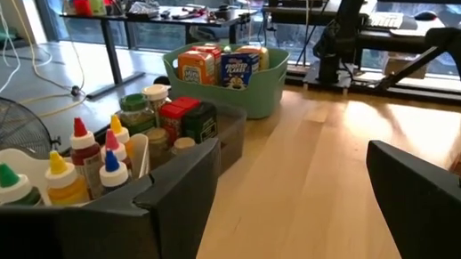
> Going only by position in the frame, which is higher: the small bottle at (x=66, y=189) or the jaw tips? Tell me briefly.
The jaw tips are higher in the frame.
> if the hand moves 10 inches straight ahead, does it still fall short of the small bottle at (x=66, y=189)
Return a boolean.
false
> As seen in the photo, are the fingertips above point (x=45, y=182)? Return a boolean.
True.
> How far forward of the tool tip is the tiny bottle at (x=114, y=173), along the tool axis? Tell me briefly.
6.8 inches more.
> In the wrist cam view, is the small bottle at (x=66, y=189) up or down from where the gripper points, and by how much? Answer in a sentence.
You need 5.6 inches down.
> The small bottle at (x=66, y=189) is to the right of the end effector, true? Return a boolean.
false
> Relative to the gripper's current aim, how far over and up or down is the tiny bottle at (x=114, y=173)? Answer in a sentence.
Move the gripper 7.0 inches to the left and 5.0 inches down.
